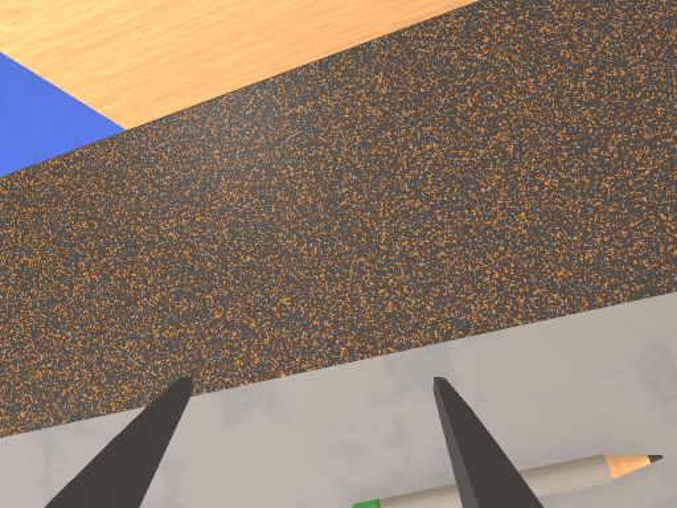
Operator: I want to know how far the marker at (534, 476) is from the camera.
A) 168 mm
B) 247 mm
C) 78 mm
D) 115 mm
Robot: B
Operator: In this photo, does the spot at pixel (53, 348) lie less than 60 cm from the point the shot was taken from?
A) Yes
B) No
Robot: A
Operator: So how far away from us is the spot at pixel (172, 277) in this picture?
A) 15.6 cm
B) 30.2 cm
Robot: B
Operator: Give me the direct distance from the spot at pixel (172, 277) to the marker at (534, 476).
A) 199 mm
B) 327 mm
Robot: A
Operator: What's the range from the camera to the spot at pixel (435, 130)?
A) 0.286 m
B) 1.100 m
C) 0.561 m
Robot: A
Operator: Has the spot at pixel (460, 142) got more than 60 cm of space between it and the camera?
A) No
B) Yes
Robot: A
